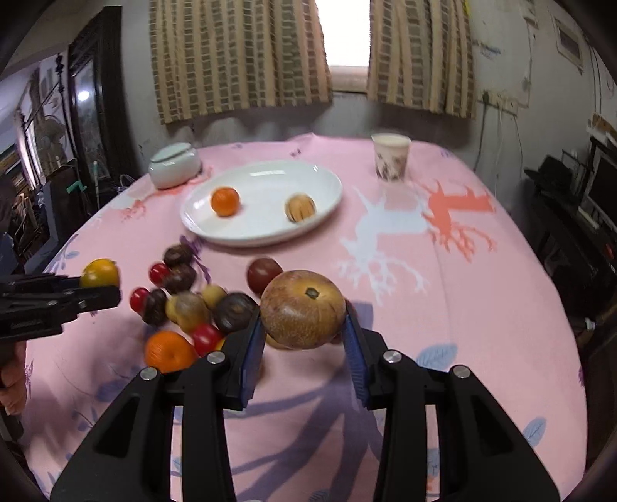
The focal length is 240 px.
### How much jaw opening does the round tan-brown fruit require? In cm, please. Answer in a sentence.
It's about 3.9 cm across.

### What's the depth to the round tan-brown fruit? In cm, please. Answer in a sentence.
I'd say 9.7 cm.

